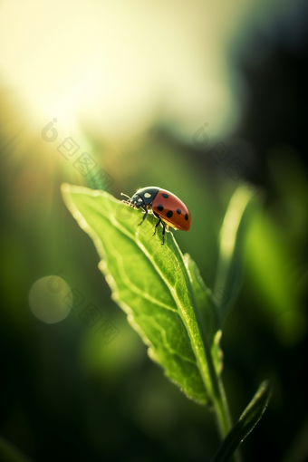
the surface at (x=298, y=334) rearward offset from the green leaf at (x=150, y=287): 2.5cm.
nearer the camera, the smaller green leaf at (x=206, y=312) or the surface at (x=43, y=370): The smaller green leaf at (x=206, y=312).
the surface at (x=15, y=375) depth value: 8.5cm.
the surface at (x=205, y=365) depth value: 6.2cm.
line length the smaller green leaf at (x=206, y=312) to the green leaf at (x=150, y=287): 0.7cm.
